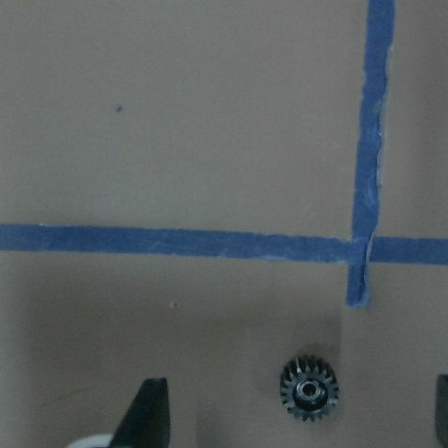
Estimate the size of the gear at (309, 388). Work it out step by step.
Physical size ≈ 2.3 cm
Endpoints: (309, 356), (309, 419)
Apparent size = 419 - 356 = 63 px
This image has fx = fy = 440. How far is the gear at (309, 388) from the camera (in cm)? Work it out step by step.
Depth = focal length * physical size / apparent size = 440 * 2.3 / 63 = 16.1 cm
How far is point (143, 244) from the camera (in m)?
0.165
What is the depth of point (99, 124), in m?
0.160
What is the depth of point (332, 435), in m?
0.175
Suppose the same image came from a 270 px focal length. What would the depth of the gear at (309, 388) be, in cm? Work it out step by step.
Depth = focal length * physical size / apparent size = 270 * 2.3 / 63 = 9.9 cm
